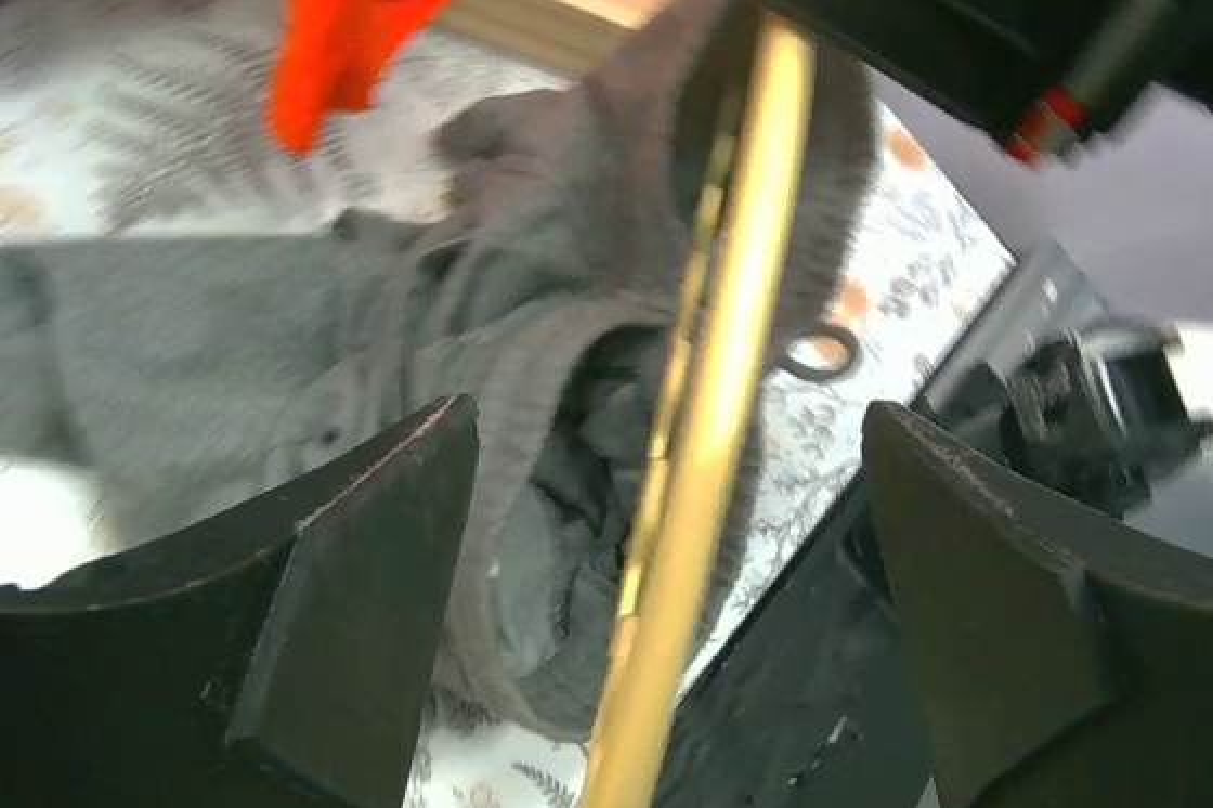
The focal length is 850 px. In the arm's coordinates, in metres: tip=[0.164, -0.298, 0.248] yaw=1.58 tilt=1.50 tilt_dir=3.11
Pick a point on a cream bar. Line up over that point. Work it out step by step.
Cream bar: at (715, 484)
Where the gripper would land: (346, 665)
Offset right in the image ≈ 0.019 m
Offset up in the image ≈ -0.001 m
Image right, in the arm's axes = (cos(yaw), sin(yaw)) = (cos(1.58), sin(1.58)) = (-0.009, 1.000)
Image up, in the arm's axes = (-sin(yaw), cos(yaw)) = (-1.000, -0.009)
Move = offset right · image right + offset up · image up = 0.019 · (-0.009, 1.000) + (-0.001) · (-1.000, -0.009) = (0.001, 0.019) m
Target = tip + move = (0.164, -0.298) + (0.001, 0.019) = (0.165, -0.279) m
Distance to move = √(0.001² + 0.019²) = 0.019 m
Lined up already (within 0.02 m)? 0.019 < 0.02, so yes
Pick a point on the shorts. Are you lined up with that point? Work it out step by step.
Shorts: at (412, 332)
Where the gripper would land: (346, 665)
Offset right in the image ≈ -0.016 m (measured in the arm's xy plane; from this camera angle, the point appears right of the landing spot)
Offset up in the image ≈ 0.101 m
Image right, in the arm's axes = (cos(yaw), sin(yaw)) = (cos(1.58), sin(1.58)) = (-0.009, 1.000)
Image up, in the arm's axes = (-sin(yaw), cos(yaw)) = (-1.000, -0.009)
Move = offset right · image right + offset up · image up = -0.016 · (-0.009, 1.000) + 0.101 · (-1.000, -0.009) = (-0.101, -0.017) m
Target = tip + move = (0.164, -0.298) + (-0.101, -0.017) = (0.063, -0.315) m
Distance to move = √((-0.101)² + (-0.017)²) = 0.102 m
Lined up (within 0.02 m)? 0.102 ≥ 0.02, so no
